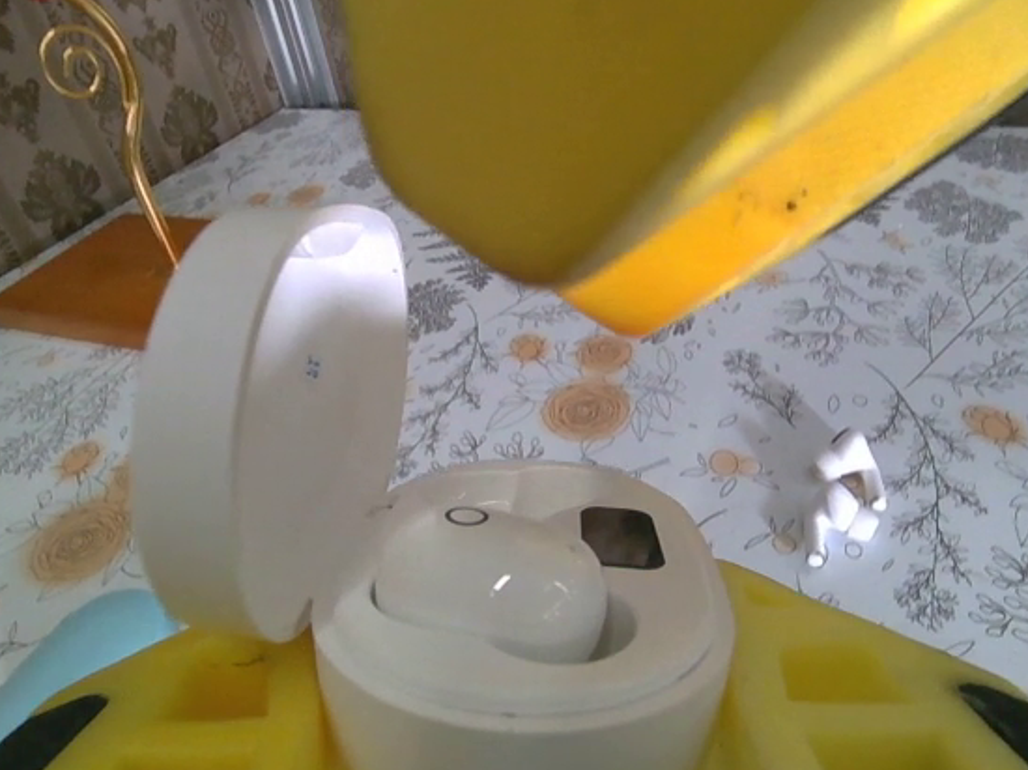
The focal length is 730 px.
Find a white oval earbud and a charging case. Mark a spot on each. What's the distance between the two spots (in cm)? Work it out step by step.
White oval earbud: pixel (494, 600), depth ≈ 6.0 cm
Charging case: pixel (529, 699), depth ≈ 5.2 cm
Gap in the image plane ≈ 0.5 cm
Depth gap = 6.0 − 5.2 = 0.8 cm
Distance = √(gap in the image plane² + depth gap²) = √(0.5² + 0.8²) = 0.9 cm
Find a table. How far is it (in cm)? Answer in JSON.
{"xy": [997, 251], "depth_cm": 38.0}
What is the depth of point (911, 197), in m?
0.436
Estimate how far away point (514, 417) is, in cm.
32.7
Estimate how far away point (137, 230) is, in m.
0.502
